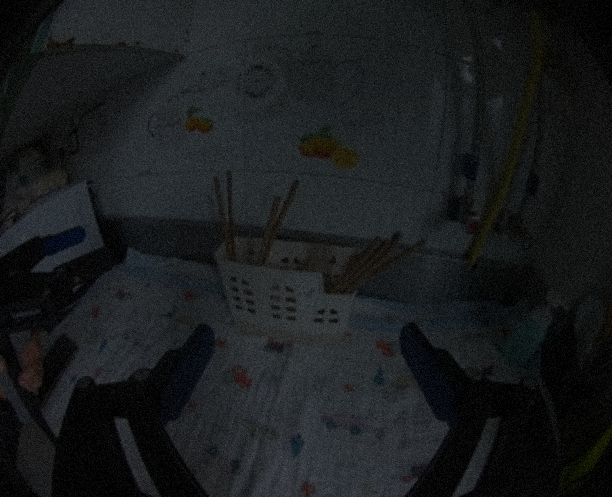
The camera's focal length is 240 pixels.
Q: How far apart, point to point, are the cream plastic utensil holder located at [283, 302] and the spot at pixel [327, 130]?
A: Roughly 27.1cm.
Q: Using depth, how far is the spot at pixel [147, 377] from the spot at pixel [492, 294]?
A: Roughly 58.1cm.
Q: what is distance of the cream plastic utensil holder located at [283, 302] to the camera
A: Roughly 31.6cm.
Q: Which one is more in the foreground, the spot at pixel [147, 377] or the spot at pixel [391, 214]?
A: The spot at pixel [147, 377].
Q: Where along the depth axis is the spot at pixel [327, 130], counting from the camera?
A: Roughly 33.1cm.
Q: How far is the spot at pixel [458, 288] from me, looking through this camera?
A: Roughly 40.6cm.
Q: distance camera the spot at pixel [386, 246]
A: Roughly 19.3cm.
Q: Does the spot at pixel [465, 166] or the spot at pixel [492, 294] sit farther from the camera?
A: The spot at pixel [492, 294].
